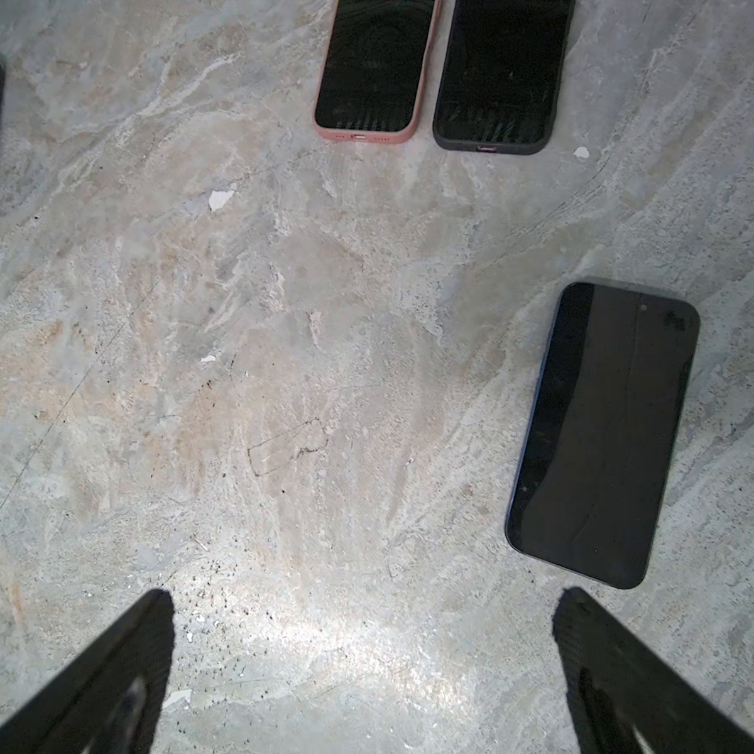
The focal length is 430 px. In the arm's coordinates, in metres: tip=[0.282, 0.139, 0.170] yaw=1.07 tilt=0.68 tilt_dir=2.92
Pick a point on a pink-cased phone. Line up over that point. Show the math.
Pink-cased phone: at (374, 65)
Where the gripper would land: (415, 513)
Error right in the picture ≈ -0.019 m
Error up in the picture ≈ 0.279 m
Picture right, in the arm's axes = (cos(yaw), sin(yaw)) = (cos(1.07), sin(1.07)) = (0.480, 0.877)
Picture up, in the arm's axes = (-sin(yaw), cos(yaw)) = (-0.877, 0.480)
Move = error right × picture right + error up × picture up = -0.019 × (0.480, 0.877) + 0.279 × (-0.877, 0.480) = (-0.254, 0.117) m
Target = tip + move = (0.282, 0.139) + (-0.254, 0.117) = (0.028, 0.256) m
Distance to move = √((-0.254)² + 0.117²) = 0.280 m
Lined up already (within 0.02 m)? 0.280 ≥ 0.02, so no
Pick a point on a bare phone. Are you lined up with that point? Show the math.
Bare phone: at (602, 434)
Where the gripper would land: (415, 513)
Error right in the picture ≈ 0.102 m
Error up in the picture ≈ 0.042 m
Picture right, in the arm's axes = (cos(yaw), sin(yaw)) = (cos(1.07), sin(1.07)) = (0.480, 0.877)
Picture up, in the arm's axes = (-sin(yaw), cos(yaw)) = (-0.877, 0.480)
Move = error right × picture right + error up × picture up = 0.102 × (0.480, 0.877) + 0.042 × (-0.877, 0.480) = (0.012, 0.110) m
Target = tip + move = (0.282, 0.139) + (0.012, 0.110) = (0.294, 0.249) m
Distance to move = √(0.012² + 0.110²) = 0.111 m
Lined up (within 0.02 m)? 0.111 ≥ 0.02, so no
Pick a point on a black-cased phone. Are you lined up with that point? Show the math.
Black-cased phone: at (501, 71)
Where the gripper would land: (415, 513)
Error right in the picture ≈ 0.063 m
Error up in the picture ≈ 0.258 m
Picture right, in the arm's axes = (cos(yaw), sin(yaw)) = (cos(1.07), sin(1.07)) = (0.480, 0.877)
Picture up, in the arm's axes = (-sin(yaw), cos(yaw)) = (-0.877, 0.480)
Move = error right × picture right + error up × picture up = 0.063 × (0.480, 0.877) + 0.258 × (-0.877, 0.480) = (-0.196, 0.179) m
Target = tip + move = (0.282, 0.139) + (-0.196, 0.179) = (0.086, 0.318) m
Distance to move = √((-0.196)² + 0.179²) = 0.265 m
Lined up (within 0.02 m)? 0.265 ≥ 0.02, so no
